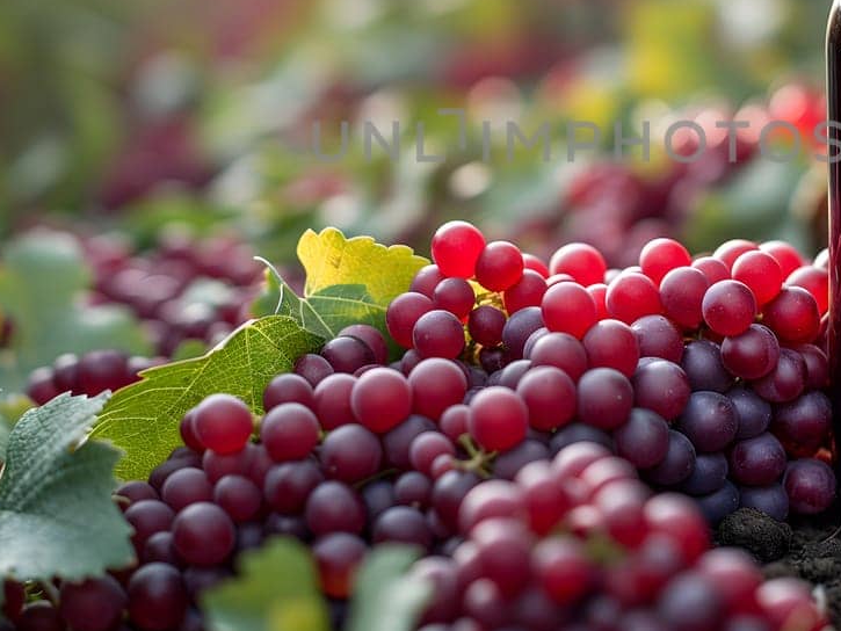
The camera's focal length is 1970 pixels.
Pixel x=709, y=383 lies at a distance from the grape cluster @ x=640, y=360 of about 26 millimetres.
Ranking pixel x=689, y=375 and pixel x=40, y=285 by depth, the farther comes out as pixel x=40, y=285.
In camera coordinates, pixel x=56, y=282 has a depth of 917 millimetres.
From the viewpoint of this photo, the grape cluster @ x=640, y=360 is 684 millimetres away.
